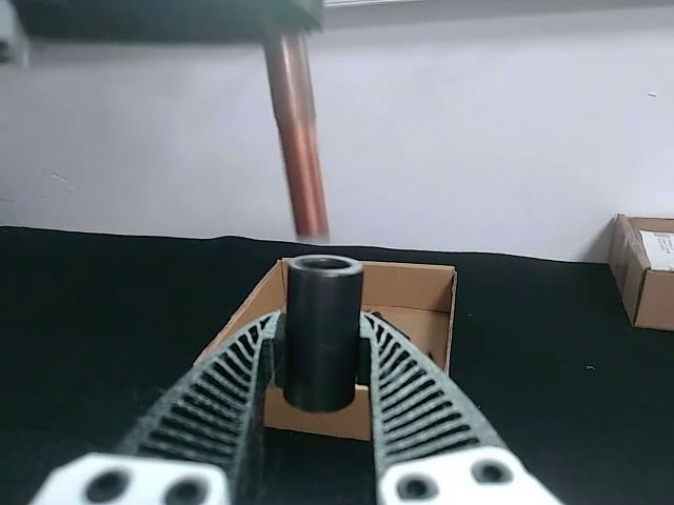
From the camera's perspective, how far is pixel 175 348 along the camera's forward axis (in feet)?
1.32

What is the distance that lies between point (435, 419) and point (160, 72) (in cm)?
52.3

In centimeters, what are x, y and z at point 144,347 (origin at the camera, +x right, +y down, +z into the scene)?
(-15.9, 8.7, 40.8)

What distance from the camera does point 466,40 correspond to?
1.400 feet

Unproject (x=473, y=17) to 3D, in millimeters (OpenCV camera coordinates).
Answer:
(123, -199, 419)

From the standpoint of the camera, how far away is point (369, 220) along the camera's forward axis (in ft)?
1.69

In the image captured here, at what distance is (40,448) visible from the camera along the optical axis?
31.3cm

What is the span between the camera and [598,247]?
461mm

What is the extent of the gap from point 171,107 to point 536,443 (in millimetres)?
472

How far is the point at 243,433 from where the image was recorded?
8.8 cm

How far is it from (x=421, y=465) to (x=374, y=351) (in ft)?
0.12

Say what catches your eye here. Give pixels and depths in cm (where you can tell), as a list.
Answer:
- bolt shank (297, 138)
- black sleeve (321, 331): 11.5 cm

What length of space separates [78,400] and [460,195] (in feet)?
1.24

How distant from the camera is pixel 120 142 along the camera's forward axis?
22.30 inches

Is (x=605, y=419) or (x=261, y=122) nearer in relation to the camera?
(x=605, y=419)

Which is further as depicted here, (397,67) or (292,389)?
(397,67)

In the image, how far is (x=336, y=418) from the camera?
29.3 centimetres

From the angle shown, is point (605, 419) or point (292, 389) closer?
point (292, 389)
